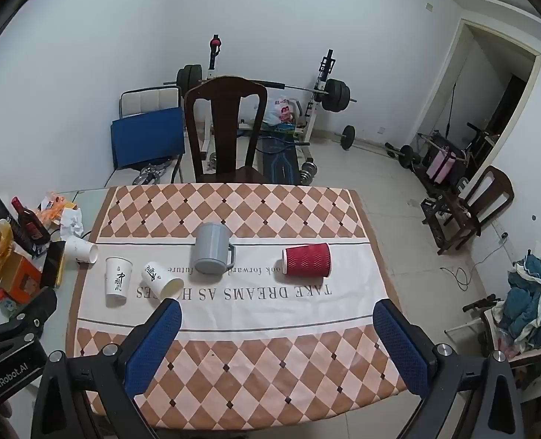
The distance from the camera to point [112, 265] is 442 mm.
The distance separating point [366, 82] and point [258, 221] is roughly 2354 mm.
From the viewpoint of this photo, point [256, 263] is 584 mm away.
